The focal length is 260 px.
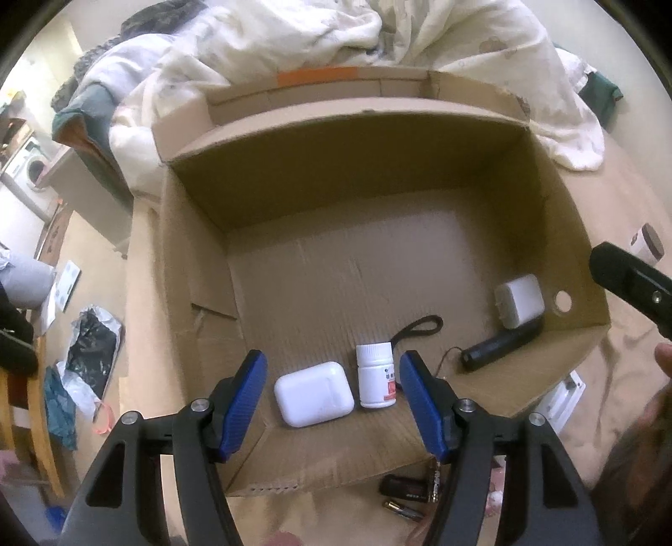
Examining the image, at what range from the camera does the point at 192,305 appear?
126mm

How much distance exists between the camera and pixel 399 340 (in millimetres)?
201

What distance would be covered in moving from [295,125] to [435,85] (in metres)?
0.263

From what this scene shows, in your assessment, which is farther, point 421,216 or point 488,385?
point 421,216

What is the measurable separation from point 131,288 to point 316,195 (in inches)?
9.80

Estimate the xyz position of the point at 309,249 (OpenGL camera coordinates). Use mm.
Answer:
(-20, 31, -217)

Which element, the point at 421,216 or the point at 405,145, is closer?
the point at 405,145

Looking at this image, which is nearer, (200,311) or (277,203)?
(200,311)

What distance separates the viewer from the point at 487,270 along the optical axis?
0.715 ft

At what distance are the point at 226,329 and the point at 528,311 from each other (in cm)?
25.3

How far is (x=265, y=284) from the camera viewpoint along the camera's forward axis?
0.209 metres

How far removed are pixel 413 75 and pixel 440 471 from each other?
43.7cm

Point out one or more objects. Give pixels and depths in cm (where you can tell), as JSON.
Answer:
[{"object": "open cardboard box", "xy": [378, 156], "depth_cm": 17.2}, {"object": "white plug charger", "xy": [519, 300], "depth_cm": 18.8}, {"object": "white earbud case", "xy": [313, 393], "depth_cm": 17.4}, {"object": "small jar", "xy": [649, 244]}, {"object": "black flashlight", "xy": [500, 343], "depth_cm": 18.8}, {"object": "upright white pill bottle", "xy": [376, 375], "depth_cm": 17.3}]

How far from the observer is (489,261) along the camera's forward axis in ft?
0.724

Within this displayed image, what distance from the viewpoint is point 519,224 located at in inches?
7.91

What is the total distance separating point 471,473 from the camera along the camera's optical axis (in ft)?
0.147

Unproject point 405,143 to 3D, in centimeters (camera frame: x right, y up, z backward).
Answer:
(5.2, 10.3, -16.1)

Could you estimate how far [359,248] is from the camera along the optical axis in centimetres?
21.9
